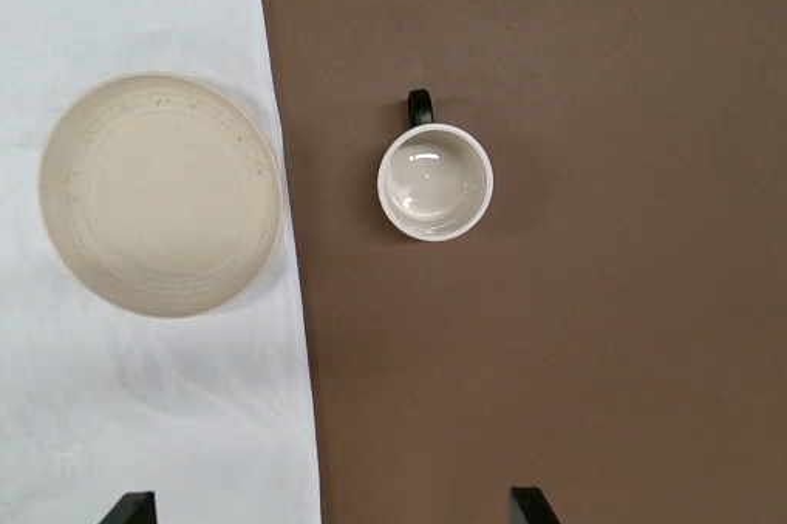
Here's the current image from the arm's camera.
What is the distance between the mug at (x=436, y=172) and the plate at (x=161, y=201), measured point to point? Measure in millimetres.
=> Around 263 mm, point to point.
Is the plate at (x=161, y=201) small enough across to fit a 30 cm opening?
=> yes
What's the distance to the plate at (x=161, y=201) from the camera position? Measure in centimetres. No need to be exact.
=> Depth: 57 cm.
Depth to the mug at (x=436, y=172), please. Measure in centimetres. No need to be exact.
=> 57 cm.
